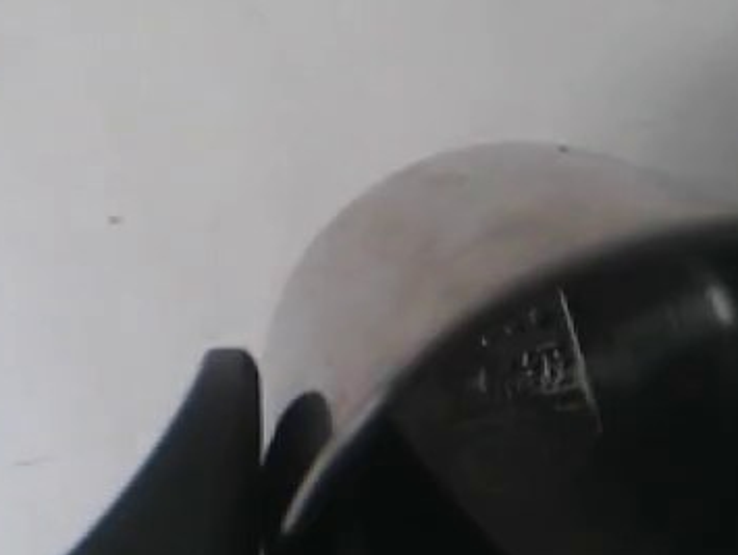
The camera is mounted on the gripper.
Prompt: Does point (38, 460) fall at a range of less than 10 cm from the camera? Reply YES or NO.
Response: NO

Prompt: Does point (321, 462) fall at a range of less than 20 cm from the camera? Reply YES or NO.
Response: YES

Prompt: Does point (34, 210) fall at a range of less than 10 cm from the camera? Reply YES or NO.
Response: NO

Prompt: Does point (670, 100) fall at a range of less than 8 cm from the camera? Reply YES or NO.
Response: NO

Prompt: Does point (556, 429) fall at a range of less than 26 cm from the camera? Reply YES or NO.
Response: YES

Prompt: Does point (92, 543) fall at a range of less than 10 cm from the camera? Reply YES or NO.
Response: YES

